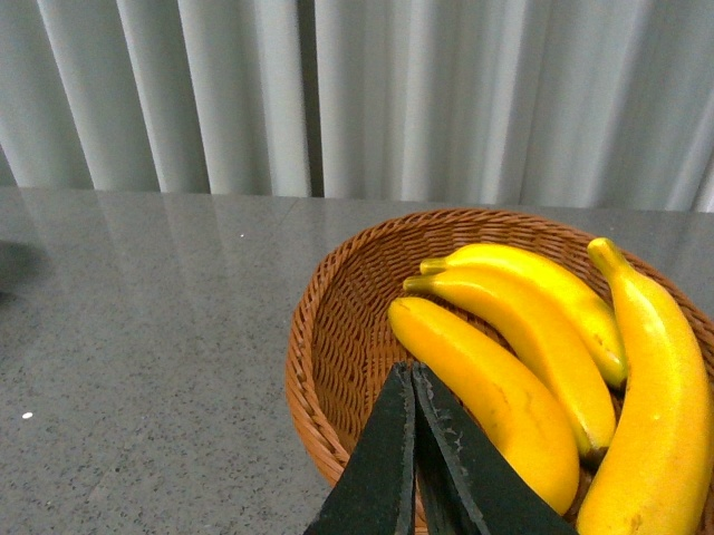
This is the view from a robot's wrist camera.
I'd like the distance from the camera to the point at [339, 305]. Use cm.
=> 33 cm
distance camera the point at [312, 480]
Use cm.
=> 25 cm
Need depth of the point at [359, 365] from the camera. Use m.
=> 0.32 m
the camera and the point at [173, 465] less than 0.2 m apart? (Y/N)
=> N
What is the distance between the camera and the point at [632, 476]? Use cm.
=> 19 cm
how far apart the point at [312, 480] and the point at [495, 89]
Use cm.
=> 53 cm
